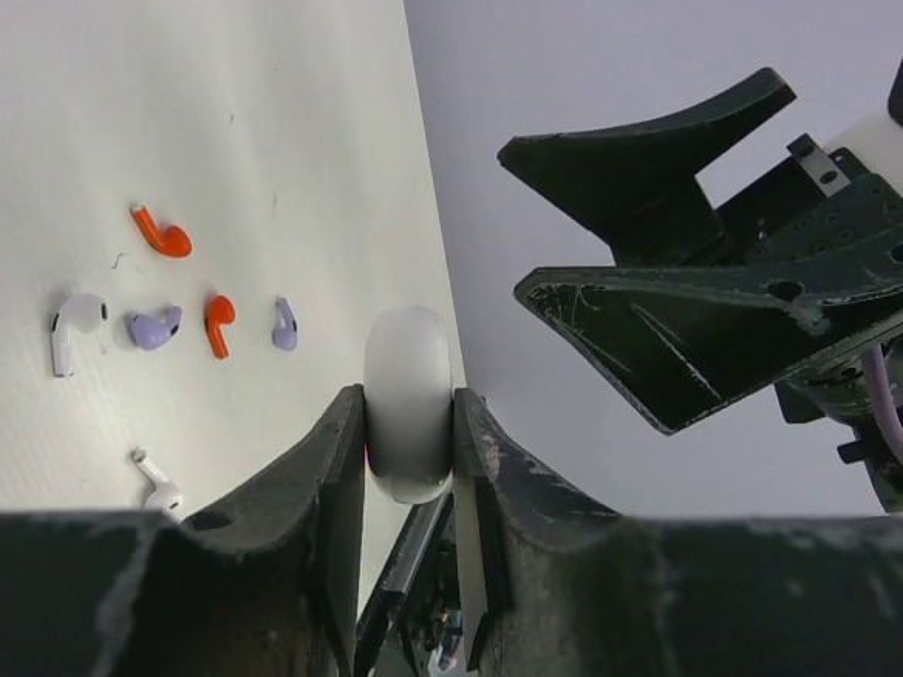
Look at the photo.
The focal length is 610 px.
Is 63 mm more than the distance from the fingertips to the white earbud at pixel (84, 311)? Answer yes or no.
no
